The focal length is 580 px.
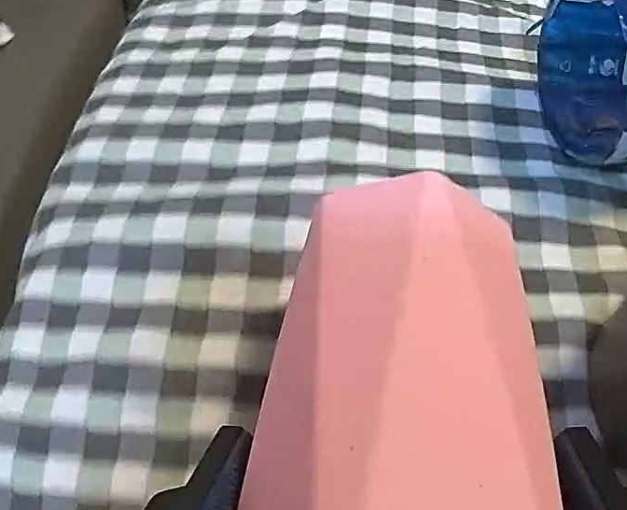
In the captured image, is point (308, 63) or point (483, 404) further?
point (308, 63)

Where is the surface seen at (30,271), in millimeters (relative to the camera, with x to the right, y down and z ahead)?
(-92, 4, 169)

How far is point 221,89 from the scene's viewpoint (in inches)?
8.39

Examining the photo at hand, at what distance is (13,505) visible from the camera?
12.8 centimetres

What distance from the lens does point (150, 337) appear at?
15.6cm

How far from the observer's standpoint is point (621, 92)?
15.5cm

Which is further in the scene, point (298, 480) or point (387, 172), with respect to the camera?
point (387, 172)

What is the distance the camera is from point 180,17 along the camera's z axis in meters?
0.243

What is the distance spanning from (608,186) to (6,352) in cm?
21.0

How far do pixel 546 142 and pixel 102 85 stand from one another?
0.585 feet

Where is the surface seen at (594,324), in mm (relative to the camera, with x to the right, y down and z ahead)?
(84, 21, 157)

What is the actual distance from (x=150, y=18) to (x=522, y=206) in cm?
18.6

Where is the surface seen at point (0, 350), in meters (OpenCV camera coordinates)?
(-0.097, 0.027, 0.155)

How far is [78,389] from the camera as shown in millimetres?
147

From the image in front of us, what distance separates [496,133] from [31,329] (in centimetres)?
17.3

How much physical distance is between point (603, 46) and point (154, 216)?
6.03 inches

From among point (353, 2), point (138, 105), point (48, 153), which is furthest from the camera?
point (48, 153)

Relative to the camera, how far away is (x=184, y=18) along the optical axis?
0.796ft

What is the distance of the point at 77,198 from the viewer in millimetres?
184

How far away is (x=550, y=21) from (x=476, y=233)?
118 millimetres

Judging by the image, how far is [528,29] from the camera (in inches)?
9.51

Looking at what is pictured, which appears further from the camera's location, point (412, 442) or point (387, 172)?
point (387, 172)

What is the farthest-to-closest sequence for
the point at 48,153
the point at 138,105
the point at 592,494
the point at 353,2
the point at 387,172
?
the point at 48,153 → the point at 353,2 → the point at 138,105 → the point at 387,172 → the point at 592,494
